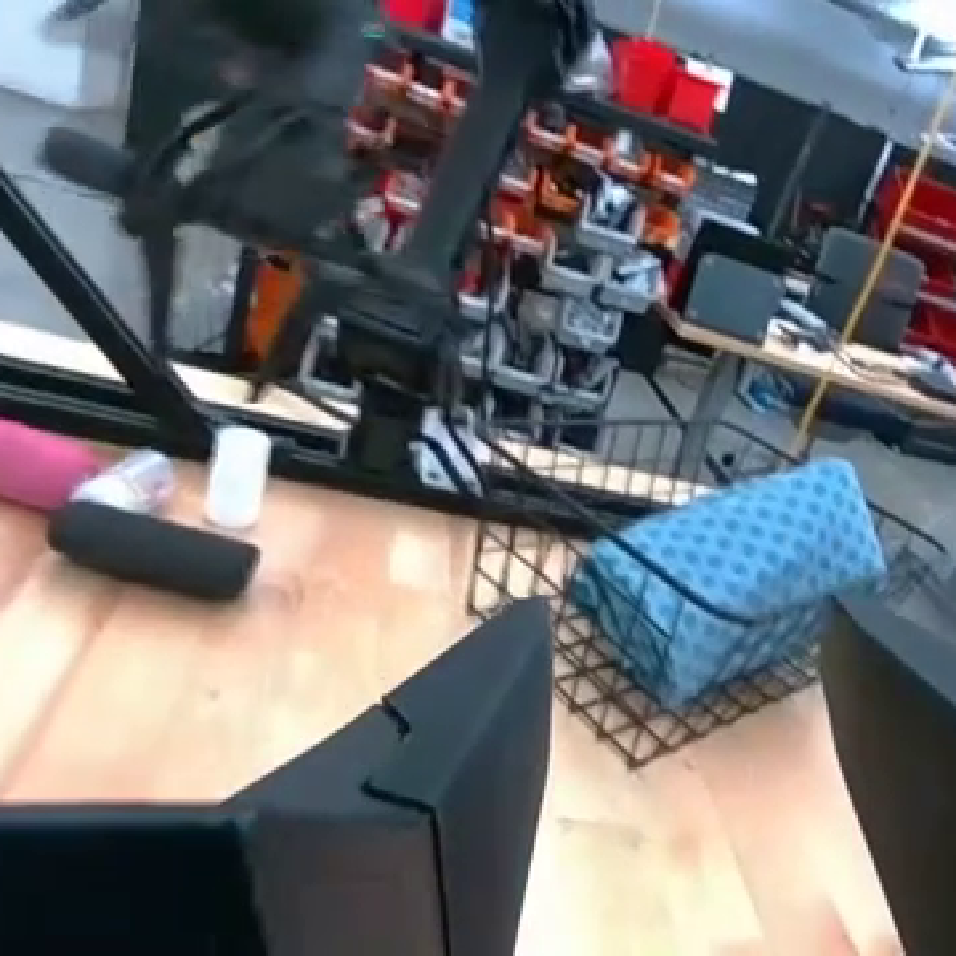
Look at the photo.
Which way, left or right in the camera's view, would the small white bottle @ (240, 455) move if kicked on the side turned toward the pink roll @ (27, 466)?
right
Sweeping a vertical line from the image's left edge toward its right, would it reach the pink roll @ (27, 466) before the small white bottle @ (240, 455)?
yes
